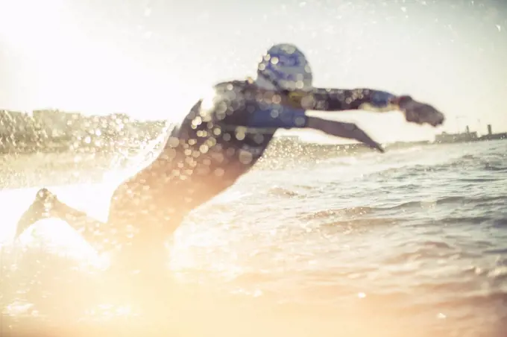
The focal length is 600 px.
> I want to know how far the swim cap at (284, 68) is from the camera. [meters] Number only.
2.20
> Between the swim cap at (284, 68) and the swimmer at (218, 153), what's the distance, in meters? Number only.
0.39
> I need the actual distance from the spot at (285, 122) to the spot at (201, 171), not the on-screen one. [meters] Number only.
0.35
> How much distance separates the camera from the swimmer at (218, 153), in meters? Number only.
2.20
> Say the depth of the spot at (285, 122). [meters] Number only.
2.18
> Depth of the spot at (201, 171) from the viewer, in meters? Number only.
2.20
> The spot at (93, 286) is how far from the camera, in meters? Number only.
2.26
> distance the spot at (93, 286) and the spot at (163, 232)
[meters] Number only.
0.33
